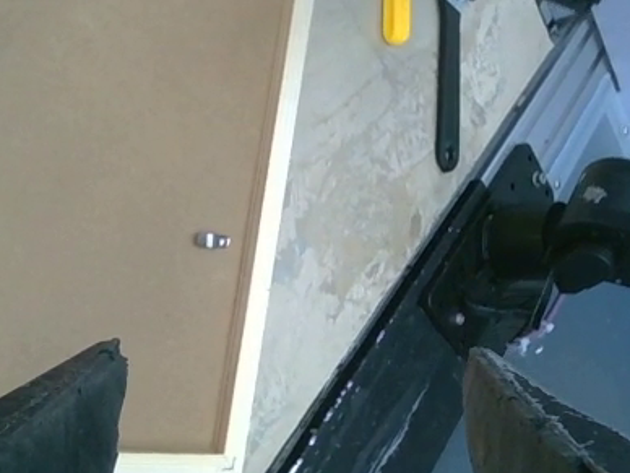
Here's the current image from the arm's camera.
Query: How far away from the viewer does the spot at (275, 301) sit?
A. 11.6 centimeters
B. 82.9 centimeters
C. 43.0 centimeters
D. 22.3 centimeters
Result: C.
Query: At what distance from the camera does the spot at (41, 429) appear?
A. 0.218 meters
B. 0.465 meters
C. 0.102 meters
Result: C.
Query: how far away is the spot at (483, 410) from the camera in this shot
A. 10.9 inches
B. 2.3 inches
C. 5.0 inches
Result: C.
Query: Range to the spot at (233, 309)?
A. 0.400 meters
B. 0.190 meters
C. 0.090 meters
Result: A.
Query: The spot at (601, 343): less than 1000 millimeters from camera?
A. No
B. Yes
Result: B.
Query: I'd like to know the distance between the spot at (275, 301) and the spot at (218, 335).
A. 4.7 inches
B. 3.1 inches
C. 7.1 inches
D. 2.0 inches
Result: D.
